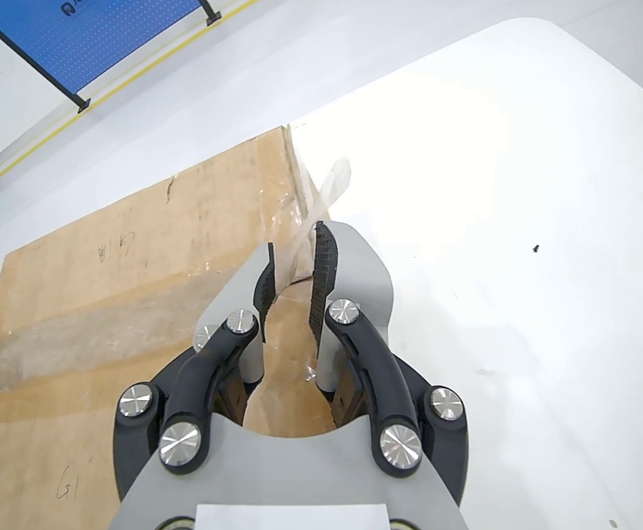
<question>Depth to point (131, 143), please. Use meters. Format: JSON</question>
<answer>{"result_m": 1.80}</answer>
<question>Need depth of point (39, 87) from the camera. Use meters. Format: JSON</question>
<answer>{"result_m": 2.09}</answer>
<question>Give the depth of point (364, 165) relative to the camera. Use meters. Format: JSON</question>
<answer>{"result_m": 0.36}</answer>
<question>what depth is point (69, 151) at
Use meters. Format: JSON</question>
<answer>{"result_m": 2.06}</answer>
